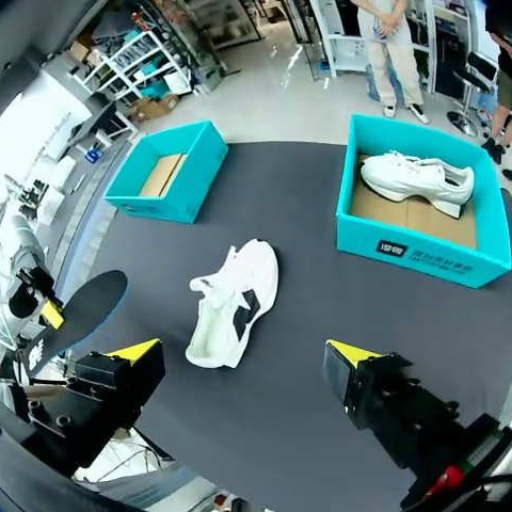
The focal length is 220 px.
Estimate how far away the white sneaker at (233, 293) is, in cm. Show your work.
Physical size ≈ 24.3 cm
Endpoints: (228, 366), (236, 251)
Size in the image = √((236 − 228)² + (366 − 251)²) = 115 px
Distance = focal length × physical size ÷ size in the image = 220 × 24.3 ÷ 115 = 46.5 cm
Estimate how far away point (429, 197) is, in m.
0.37
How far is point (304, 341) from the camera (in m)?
0.42
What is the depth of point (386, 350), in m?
0.35
